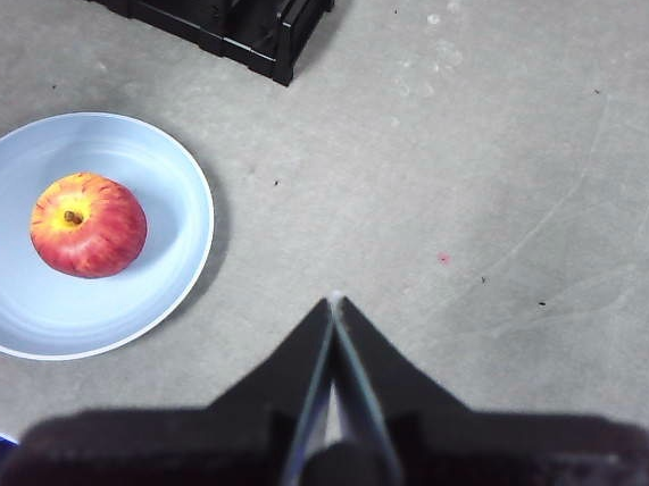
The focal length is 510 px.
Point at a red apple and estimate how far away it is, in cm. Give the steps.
Position in the image: (90, 226)
Opposite edges: (65, 273), (112, 180)
Size in pixels = sqrt((112 - 65)^2 + (273 - 180)^2) = 104 px
Actual size ≈ 6.9 cm
Depth = focal length * actual size / size in pixels = 510 * 6.9 / 104 = 33.8 cm
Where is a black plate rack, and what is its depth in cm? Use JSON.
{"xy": [249, 9], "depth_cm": 50.8}
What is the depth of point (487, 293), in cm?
43.3
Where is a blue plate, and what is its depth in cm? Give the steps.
Position in the image: (158, 184)
Opposite edges: (88, 112), (88, 355)
Size in pixels = 355 - 112 = 243 px
Actual size ≈ 19.7 cm
Depth = focal length * actual size / size in pixels = 510 * 19.7 / 243 = 41.3 cm
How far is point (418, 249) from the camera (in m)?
0.442
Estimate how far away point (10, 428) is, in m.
0.350
